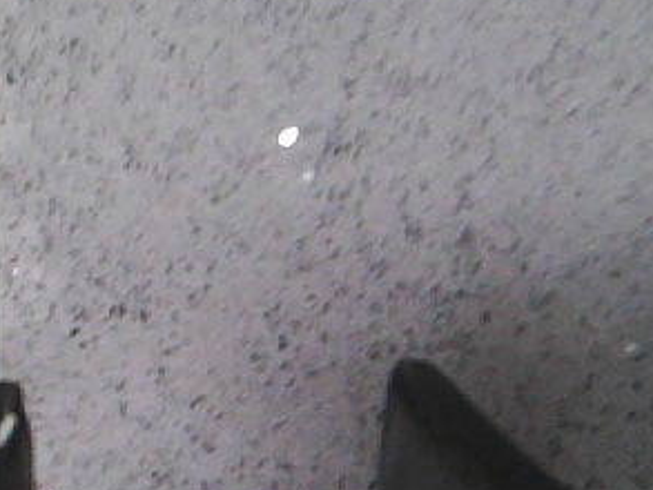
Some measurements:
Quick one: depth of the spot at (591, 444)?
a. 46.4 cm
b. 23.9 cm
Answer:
b.
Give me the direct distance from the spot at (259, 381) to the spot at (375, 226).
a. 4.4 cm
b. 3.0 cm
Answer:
a.
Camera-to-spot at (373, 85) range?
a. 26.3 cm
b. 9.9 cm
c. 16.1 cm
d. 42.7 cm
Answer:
a.
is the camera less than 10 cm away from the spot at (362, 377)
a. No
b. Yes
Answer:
a.
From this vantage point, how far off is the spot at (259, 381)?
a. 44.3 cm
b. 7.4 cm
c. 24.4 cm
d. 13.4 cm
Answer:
c.
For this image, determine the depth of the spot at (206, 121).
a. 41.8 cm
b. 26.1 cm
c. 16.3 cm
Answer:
b.
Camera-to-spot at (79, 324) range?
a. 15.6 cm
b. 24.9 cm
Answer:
b.
